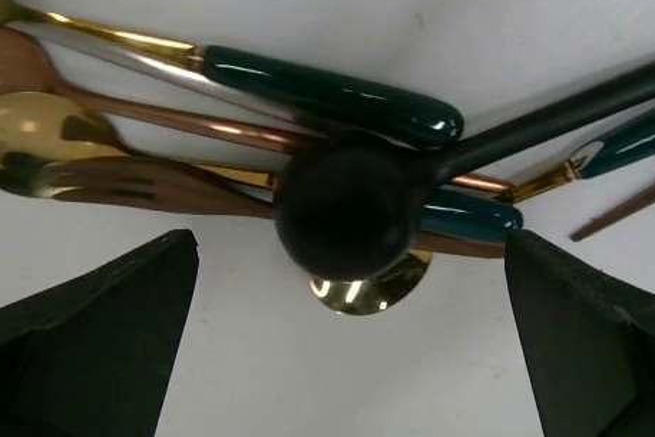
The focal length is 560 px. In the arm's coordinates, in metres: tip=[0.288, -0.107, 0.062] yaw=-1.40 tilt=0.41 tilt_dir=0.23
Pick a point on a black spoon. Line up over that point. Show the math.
Black spoon: pixel (350, 198)
Where the gripper would land: (348, 217)
Gap right in the image ~ 0.000 m
Gap up in the image ~ 0.005 m
Image right, in the arm's axes = (cos(yaw), sin(yaw)) = (cos(-1.40), sin(-1.40)) = (0.170, -0.985)
Image up, in the arm's axes = (-sin(yaw), cos(yaw)) = (0.985, 0.170)
Move = gap right * image right + gap up * image up = 0.000 * (0.170, -0.985) + 0.005 * (0.985, 0.170) = (0.005, 0.001) m
Target = tip + move = (0.288, -0.107) + (0.005, 0.001) = (0.293, -0.106) m
Length of the move = sqrt(0.005**2 + 0.001**2) = 0.005 m
Lined up before moving (within 0.02 m)? 0.005 < 0.02, so yes
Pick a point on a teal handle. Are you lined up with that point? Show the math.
Teal handle: pixel (416, 119)
Where the gripper would land: (348, 217)
Gap right in the image ~ 0.020 m
Gap up in the image ~ 0.020 m
Image right, in the arm's axes = (cos(yaw), sin(yaw)) = (cos(-1.40), sin(-1.40)) = (0.170, -0.985)
Image up, in the arm's axes = (-sin(yaw), cos(yaw)) = (0.985, 0.170)
Move = gap right * image right + gap up * image up = 0.020 * (0.170, -0.985) + 0.020 * (0.985, 0.170) = (0.023, -0.016) m
Target = tip + move = (0.288, -0.107) + (0.023, -0.016) = (0.311, -0.123) m
Length of the move = sqrt(0.023**2 + (-0.016)**2) = 0.028 m
Lined up (within 0.02 m)? 0.028 >= 0.02, so no
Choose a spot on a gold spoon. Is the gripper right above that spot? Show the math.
Gold spoon: pixel (17, 133)
Where the gripper would land: (348, 217)
Gap right in the image ~ -0.104 m
Gap up in the image ~ 0.017 m
Image right, in the arm's axes = (cos(yaw), sin(yaw)) = (cos(-1.40), sin(-1.40)) = (0.170, -0.985)
Image up, in the arm's axes = (-sin(yaw), cos(yaw)) = (0.985, 0.170)
Move = gap right * image right + gap up * image up = -0.104 * (0.170, -0.985) + 0.017 * (0.985, 0.170) = (-0.001, 0.105) m
Target = tip + move = (0.288, -0.107) + (-0.001, 0.105) = (0.287, -0.002) m
Length of the move = sqrt((-0.001)**2 + 0.105**2) = 0.105 m
Lined up (within 0.02 m)? 0.105 >= 0.02, so no
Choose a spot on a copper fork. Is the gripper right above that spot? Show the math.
Copper fork: pixel (12, 62)
Where the gripper would land: (348, 217)
Gap right in the image ~ -0.105 m
Gap up in the image ~ 0.037 m
Image right, in the arm's axes = (cos(yaw), sin(yaw)) = (cos(-1.40), sin(-1.40)) = (0.170, -0.985)
Image up, in the arm's axes = (-sin(yaw), cos(yaw)) = (0.985, 0.170)
Move = gap right * image right + gap up * image up = -0.105 * (0.170, -0.985) + 0.037 * (0.985, 0.170) = (0.019, 0.110) m
Target = tip + move = (0.288, -0.107) + (0.019, 0.110) = (0.307, 0.003) m
Length of the move = sqrt(0.019**2 + 0.110**2) = 0.112 m
Lined up (within 0.02 m)? 0.112 >= 0.02, so no
